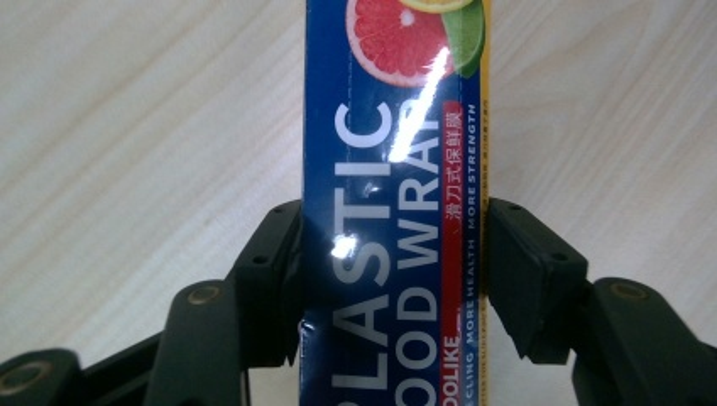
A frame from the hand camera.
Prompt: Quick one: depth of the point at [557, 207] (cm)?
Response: In camera coordinates, the point at [557, 207] has a depth of 15.0 centimeters.

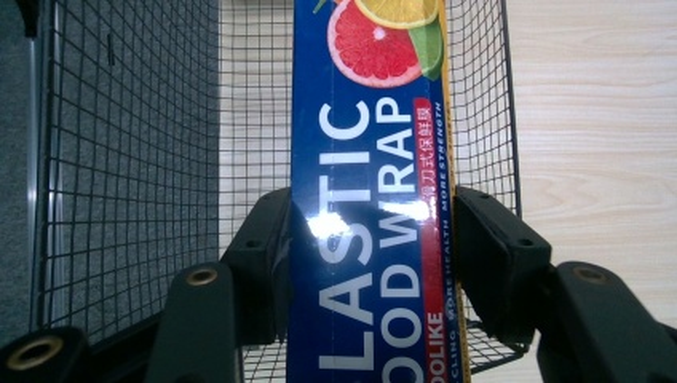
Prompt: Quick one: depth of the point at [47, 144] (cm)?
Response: In camera coordinates, the point at [47, 144] has a depth of 14.4 centimeters.

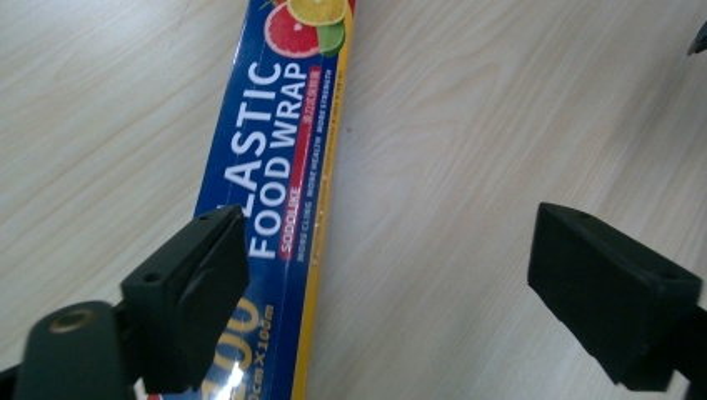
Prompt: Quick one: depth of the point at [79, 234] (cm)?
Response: In camera coordinates, the point at [79, 234] has a depth of 17.9 centimeters.

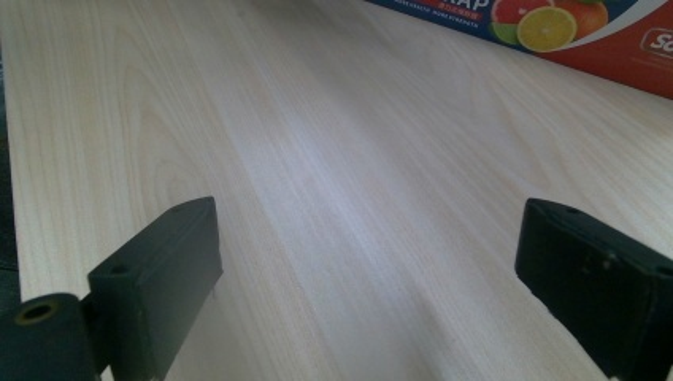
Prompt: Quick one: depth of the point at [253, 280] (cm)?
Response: In camera coordinates, the point at [253, 280] has a depth of 14.6 centimeters.

